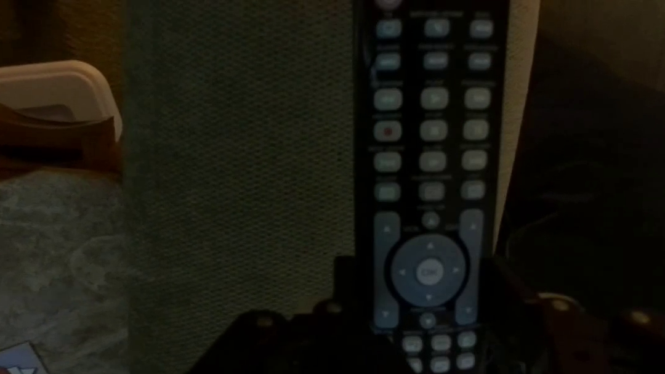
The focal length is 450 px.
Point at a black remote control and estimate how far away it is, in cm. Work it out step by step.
Pixel: (428, 42)
Endpoints: (354, 191), (495, 191)
Size in pixels = 495 - 354 = 141 px
Real size ≈ 4.6 cm
Depth = focal length * real size / size in pixels = 450 * 4.6 / 141 = 14.7 cm
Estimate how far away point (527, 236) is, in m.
0.341
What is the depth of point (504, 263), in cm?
15.6
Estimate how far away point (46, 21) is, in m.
0.757
